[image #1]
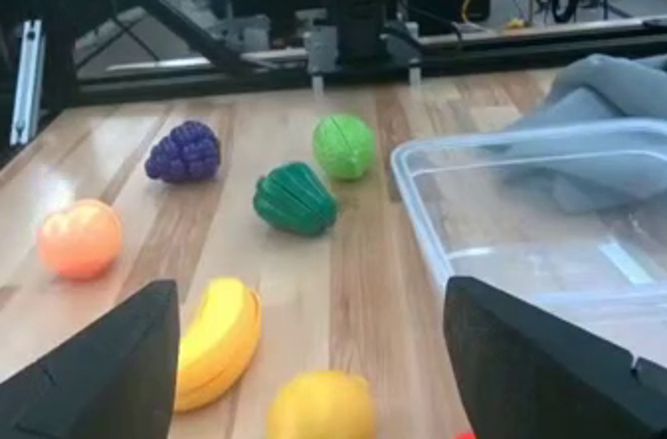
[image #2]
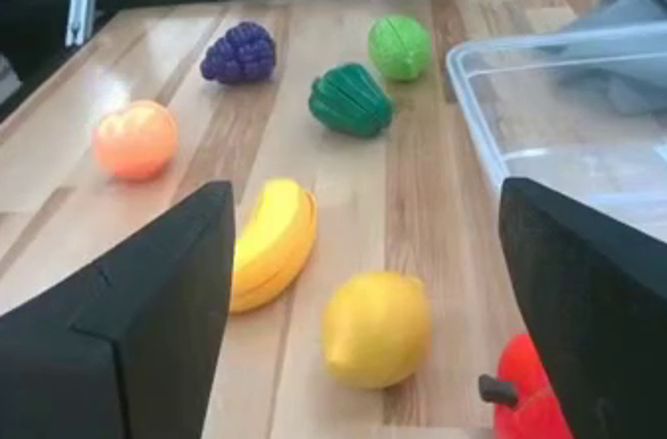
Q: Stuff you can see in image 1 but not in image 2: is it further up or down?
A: up
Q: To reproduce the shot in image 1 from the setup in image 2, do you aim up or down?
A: up
